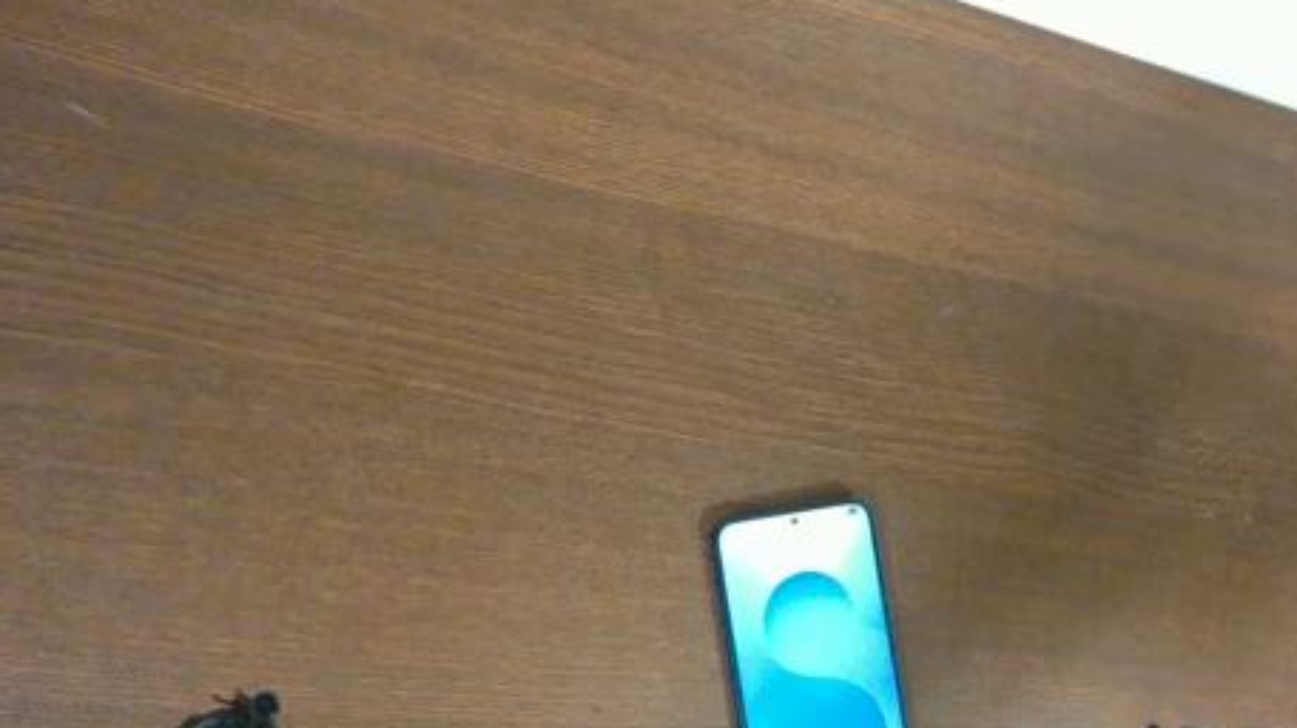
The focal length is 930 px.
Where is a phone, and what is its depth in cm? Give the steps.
Location: (823, 723)
Opposite edges: (736, 706), (897, 681)
Apparent span = √((897 − 736)² + (706 − 681)²) = 163 px
Real span ≈ 7.5 cm
Distance = focal length × real span ÷ apparent span = 930 × 7.5 ÷ 163 = 42.8 cm
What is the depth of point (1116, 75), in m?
0.511
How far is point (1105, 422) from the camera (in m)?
0.479
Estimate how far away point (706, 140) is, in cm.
43.0
